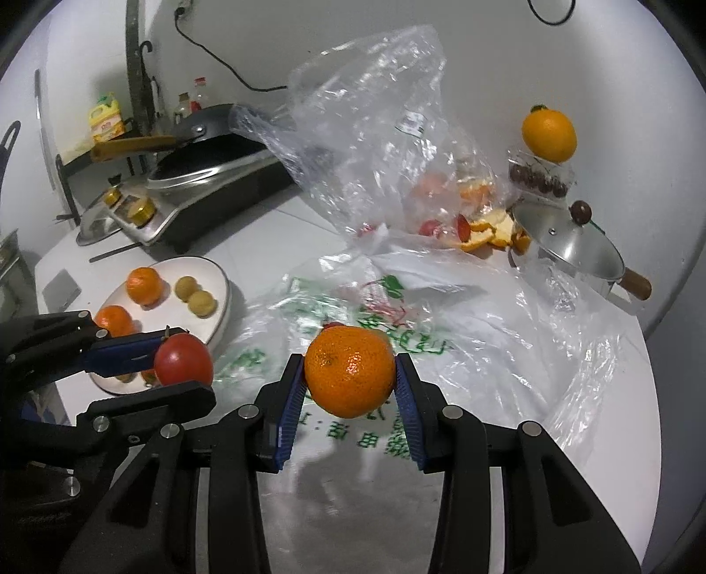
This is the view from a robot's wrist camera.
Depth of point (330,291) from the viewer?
around 24.8 cm
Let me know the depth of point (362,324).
around 23.5 cm
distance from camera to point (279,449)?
around 6.9 cm
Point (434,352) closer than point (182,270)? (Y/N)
Y
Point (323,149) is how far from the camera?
around 29.7 cm
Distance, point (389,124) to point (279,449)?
around 31.6 cm
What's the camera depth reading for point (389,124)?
around 26.8 cm
